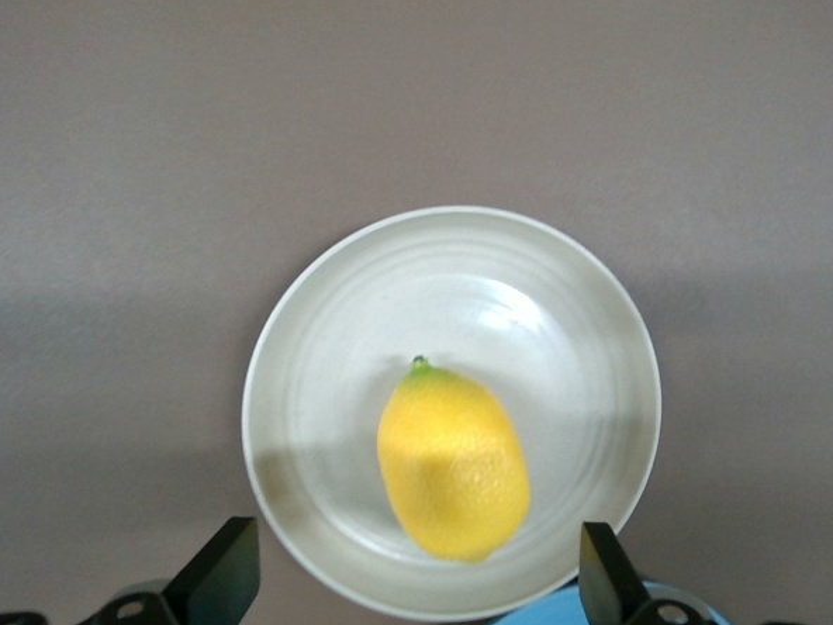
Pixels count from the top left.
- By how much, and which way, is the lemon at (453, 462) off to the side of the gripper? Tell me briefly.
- Roughly 0.01 m right for the lemon at (453, 462).
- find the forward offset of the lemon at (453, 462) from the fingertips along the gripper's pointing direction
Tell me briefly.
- 0.05 m in the pointing direction.
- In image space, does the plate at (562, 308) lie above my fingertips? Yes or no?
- Yes.
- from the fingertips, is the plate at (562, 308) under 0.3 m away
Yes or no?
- yes
